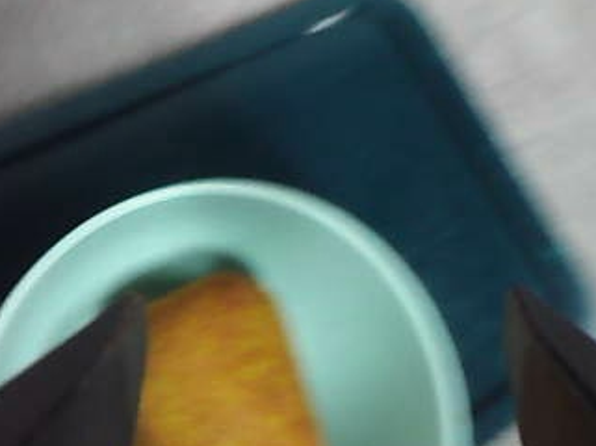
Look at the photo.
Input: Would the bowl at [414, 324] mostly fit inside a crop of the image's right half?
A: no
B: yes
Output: B
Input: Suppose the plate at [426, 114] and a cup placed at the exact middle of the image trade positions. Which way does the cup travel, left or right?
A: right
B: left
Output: A
